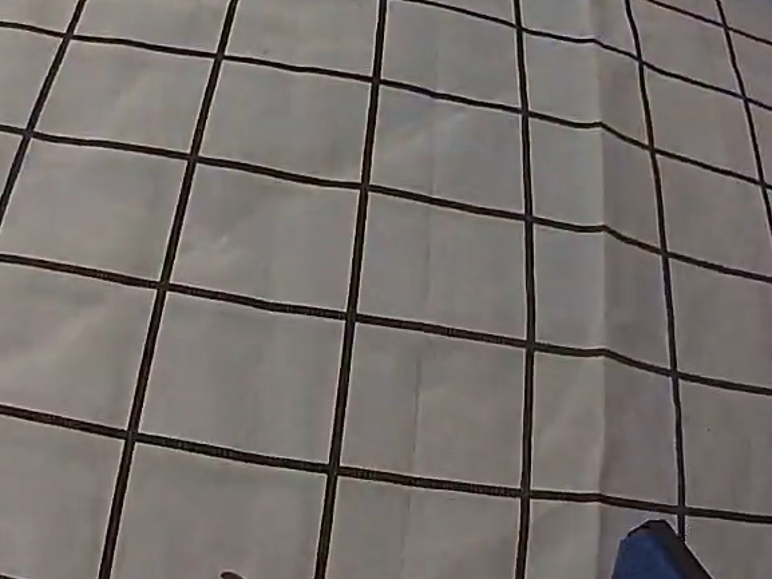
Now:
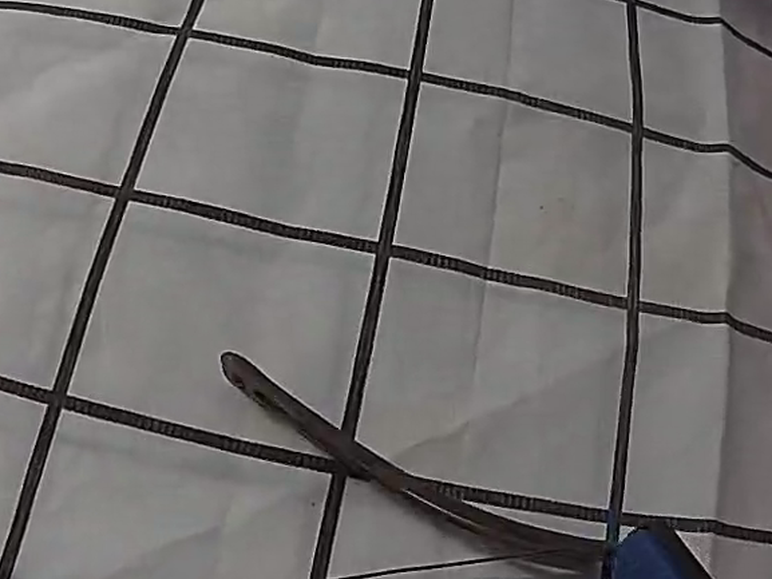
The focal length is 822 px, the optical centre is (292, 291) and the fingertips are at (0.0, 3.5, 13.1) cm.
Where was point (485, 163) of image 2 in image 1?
[407, 392]
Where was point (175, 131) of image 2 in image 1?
[164, 377]
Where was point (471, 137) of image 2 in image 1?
[396, 370]
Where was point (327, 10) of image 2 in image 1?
[276, 254]
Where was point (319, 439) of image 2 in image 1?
out of view
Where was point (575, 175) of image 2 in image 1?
[480, 392]
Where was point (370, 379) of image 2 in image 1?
[329, 569]
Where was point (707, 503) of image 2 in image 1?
out of view
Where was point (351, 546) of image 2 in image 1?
out of view
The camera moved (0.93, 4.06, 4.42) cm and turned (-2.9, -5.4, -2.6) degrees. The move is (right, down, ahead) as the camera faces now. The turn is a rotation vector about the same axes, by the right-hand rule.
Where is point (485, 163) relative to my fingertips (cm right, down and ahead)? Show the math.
Match in image 1: (407, 392)
Lens distortion: small
Without the rotation = (407, 392) rotated by (2.9, 5.4, 2.6) degrees = (483, 358)
Shift in y = 358 − 163 = 195 px
Pixels from centre = 358 − 291 = 67 px
Depth = (focal length × move down − pixels from centre × move ahead) ÷ shift = (822 × 4.06 − 67 × 4.42) ÷ 195 = (3337.32 − 296.14) ÷ 195 = 3041.18 ÷ 195 = 15.6 cm
Right of the camera = (x − centre x) × depth ÷ focal length = (485 − 292) × 15.6 ÷ 822 = 3.7 cm
Down from the camera = (y − centre y) × depth ÷ focal length = (163 − 291) × 15.6 ÷ 822 = -2.4 cm
From the fingertips = (right, down, depth) − fingertips = (3.7, -2.4, 15.6) − (0.0, 3.5, 13.1) = (3.7, -5.9, 2.5) cm
Is that point where the fingertips would close? no
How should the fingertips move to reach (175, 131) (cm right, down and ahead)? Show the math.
Match in image 1: (164, 377)
Lens distortion: small
Without the rotation = (164, 377) rotated by (2.9, 5.4, 2.6) degrees = (240, 330)
Shift in y = 330 − 131 = 199 px
Pixels from centre = 330 − 291 = 39 px
Depth = (focal length × move down − pixels from centre × move ahead) ÷ shift = (822 × 4.06 − 39 × 4.42) ÷ 199 = (3337.32 − 172.38) ÷ 199 = 3164.94 ÷ 199 = 15.9 cm
Right of the camera = (x − centre x) × depth ÷ focal length = (175 − 292) × 15.9 ÷ 822 = -2.3 cm
Down from the camera = (y − centre y) × depth ÷ focal length = (131 − 291) × 15.9 ÷ 822 = -3.1 cm
From the fingertips = (right, down, depth) − fingertips = (-2.3, -3.1, 15.9) − (0.0, 3.5, 13.1) = (-2.3, -6.6, 2.8) cm
Is that point where the fingertips would close? no
